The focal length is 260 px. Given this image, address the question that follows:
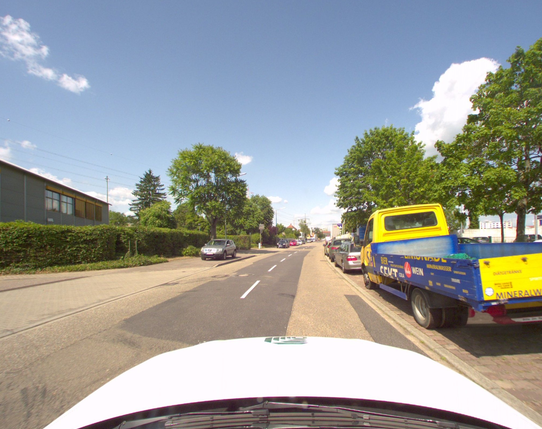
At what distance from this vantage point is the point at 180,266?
15.2 metres

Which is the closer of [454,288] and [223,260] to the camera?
[454,288]

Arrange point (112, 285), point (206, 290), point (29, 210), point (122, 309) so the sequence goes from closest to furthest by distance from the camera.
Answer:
point (122, 309) < point (206, 290) < point (112, 285) < point (29, 210)

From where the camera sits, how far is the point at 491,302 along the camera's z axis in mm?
3225

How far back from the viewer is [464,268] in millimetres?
2892

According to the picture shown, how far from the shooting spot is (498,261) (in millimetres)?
2789

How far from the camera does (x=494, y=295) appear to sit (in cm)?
274

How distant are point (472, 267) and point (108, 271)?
15.2 metres

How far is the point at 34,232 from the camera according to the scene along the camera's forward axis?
1312cm

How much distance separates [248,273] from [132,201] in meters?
68.1

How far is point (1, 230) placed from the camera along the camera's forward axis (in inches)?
494

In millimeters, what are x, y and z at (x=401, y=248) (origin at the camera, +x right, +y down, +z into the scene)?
(3392, 873, 6554)

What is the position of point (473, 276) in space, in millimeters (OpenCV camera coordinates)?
(2282, 684, 2780)

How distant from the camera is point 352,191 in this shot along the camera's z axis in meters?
26.3

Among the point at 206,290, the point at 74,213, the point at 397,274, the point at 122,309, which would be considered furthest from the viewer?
the point at 74,213

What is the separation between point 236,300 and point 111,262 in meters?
11.7

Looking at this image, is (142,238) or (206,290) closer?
(206,290)

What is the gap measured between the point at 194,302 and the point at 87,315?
225 centimetres

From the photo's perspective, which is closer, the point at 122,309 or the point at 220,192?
the point at 122,309

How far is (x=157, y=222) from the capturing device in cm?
4897

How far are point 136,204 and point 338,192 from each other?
56.0 metres

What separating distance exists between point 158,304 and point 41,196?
2564cm

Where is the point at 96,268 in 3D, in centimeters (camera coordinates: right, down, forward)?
(-895, 280, 1370)
